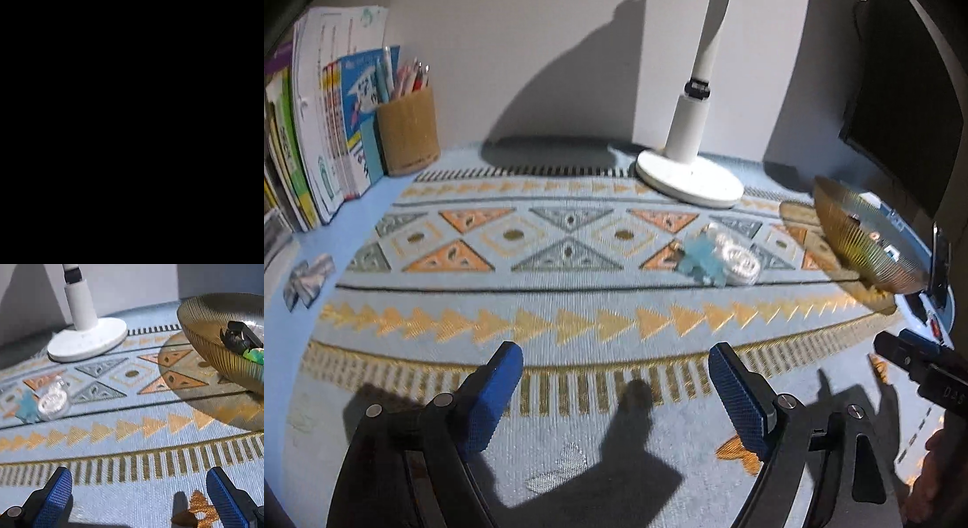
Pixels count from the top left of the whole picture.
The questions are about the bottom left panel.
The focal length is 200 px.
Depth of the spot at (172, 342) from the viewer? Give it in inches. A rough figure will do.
The spot at (172, 342) sits about 13 inches away.
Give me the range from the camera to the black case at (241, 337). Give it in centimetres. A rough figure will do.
The depth is 23 centimetres.
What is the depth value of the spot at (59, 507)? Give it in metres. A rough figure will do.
I'd estimate 0.09 metres.
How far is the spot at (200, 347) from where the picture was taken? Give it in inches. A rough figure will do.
It's 8 inches away.
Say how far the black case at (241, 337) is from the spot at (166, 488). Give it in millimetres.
204 millimetres
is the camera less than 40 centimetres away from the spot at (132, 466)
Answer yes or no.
yes
